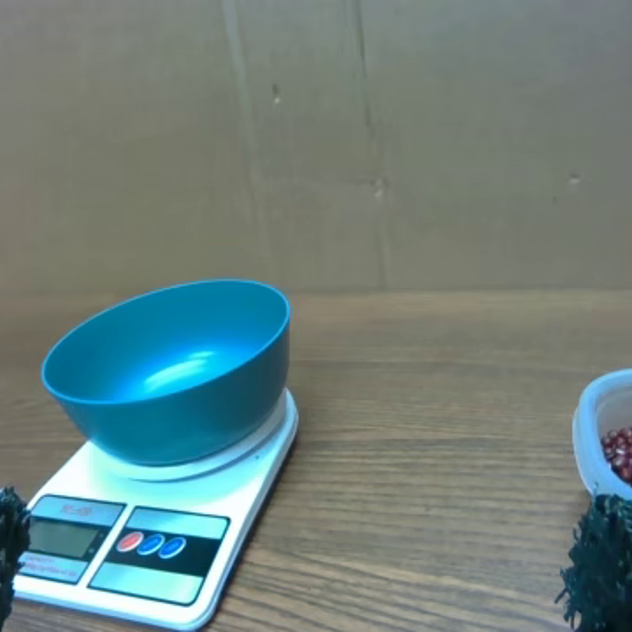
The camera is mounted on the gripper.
The blue bowl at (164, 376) or the white scale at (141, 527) — which is the hand nearer to? The white scale
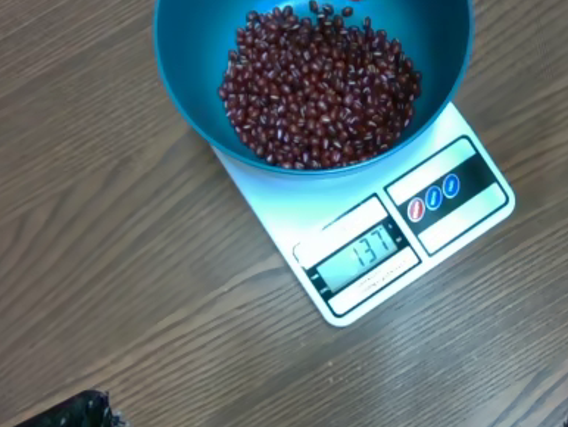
The blue bowl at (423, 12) or the white scale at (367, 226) — which is the hand nearer to? The white scale
